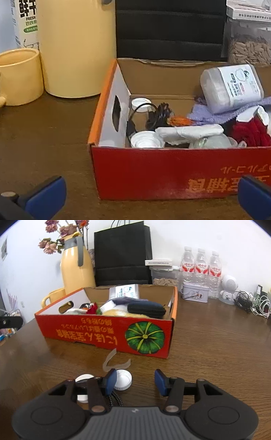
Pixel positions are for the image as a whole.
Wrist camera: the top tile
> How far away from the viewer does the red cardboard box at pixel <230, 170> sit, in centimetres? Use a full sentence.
Seen from the camera, the red cardboard box at pixel <230, 170> lies at a depth of 23.2 centimetres.
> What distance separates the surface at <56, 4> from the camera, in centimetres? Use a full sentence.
Measured from the camera, the surface at <56, 4> is 38.1 centimetres away.
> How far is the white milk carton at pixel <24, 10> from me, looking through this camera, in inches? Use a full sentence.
The depth of the white milk carton at pixel <24, 10> is 18.2 inches.
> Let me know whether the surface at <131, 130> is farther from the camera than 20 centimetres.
Yes
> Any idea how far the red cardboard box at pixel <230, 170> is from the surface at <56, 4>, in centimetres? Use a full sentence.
The surface at <56, 4> lies at a distance from the red cardboard box at pixel <230, 170> of about 33.7 centimetres.
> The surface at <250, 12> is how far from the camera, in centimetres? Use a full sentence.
Along the camera's viewing axis, the surface at <250, 12> is 46.3 centimetres out.
